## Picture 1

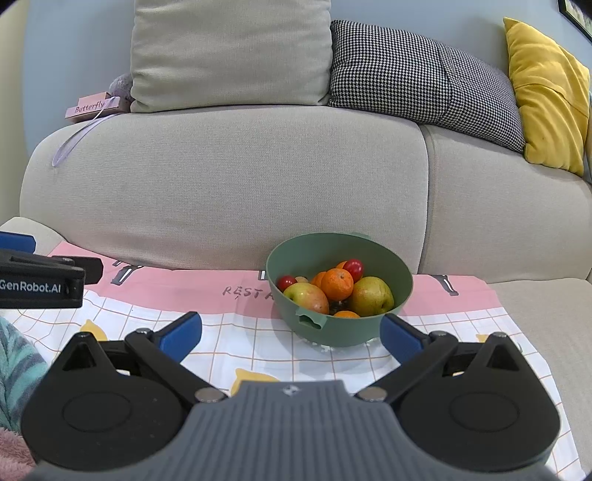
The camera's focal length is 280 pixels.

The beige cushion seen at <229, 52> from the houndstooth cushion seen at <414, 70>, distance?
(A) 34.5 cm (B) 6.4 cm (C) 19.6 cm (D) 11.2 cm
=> A
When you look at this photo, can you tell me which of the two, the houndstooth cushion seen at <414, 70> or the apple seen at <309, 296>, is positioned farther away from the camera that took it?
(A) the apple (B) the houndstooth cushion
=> B
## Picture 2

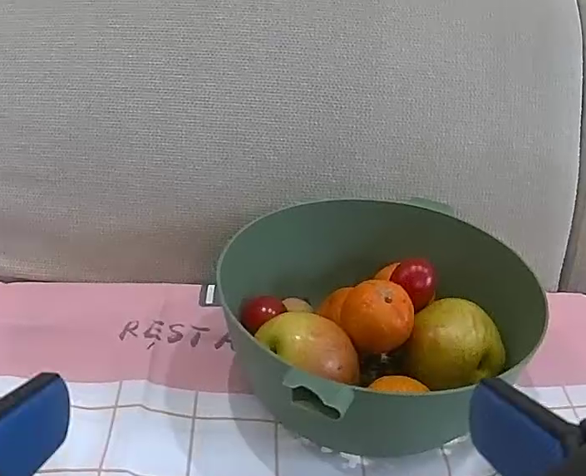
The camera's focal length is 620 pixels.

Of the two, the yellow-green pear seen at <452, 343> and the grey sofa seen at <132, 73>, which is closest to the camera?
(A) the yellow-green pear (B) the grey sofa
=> A
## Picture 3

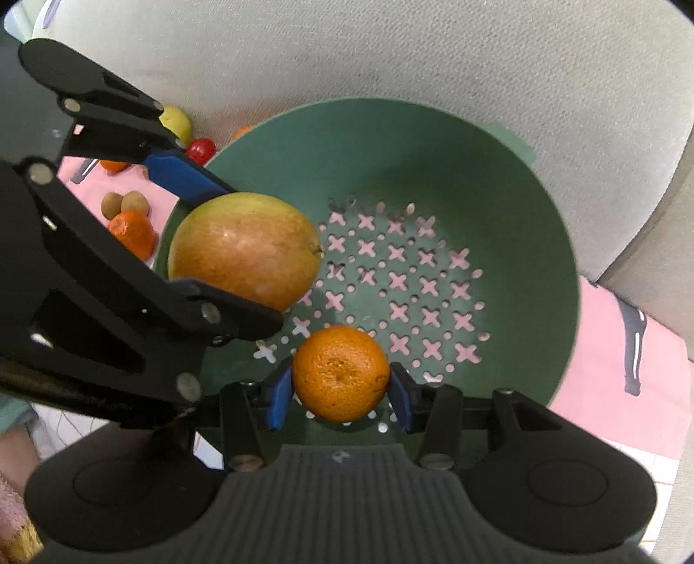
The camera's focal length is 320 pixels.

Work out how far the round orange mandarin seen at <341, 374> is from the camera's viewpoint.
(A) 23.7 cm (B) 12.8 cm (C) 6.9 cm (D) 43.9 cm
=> B
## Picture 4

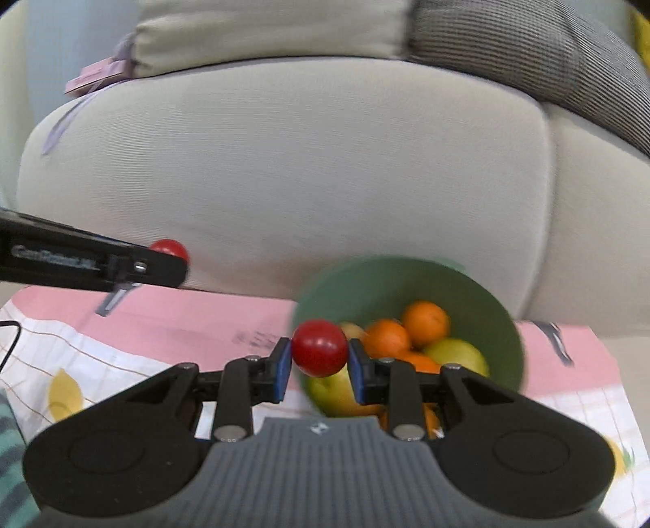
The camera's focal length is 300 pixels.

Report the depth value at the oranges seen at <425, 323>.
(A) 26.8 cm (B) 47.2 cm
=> A
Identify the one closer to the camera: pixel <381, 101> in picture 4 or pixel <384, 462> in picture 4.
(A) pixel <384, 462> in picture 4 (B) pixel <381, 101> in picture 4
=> A
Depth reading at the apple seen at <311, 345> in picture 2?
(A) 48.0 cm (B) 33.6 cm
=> B
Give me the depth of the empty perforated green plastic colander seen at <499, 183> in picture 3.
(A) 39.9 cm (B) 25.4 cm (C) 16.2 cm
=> C
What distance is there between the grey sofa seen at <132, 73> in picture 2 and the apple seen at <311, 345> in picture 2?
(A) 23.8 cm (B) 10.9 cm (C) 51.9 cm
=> A
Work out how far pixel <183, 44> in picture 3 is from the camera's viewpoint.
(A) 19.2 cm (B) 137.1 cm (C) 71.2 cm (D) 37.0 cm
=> A
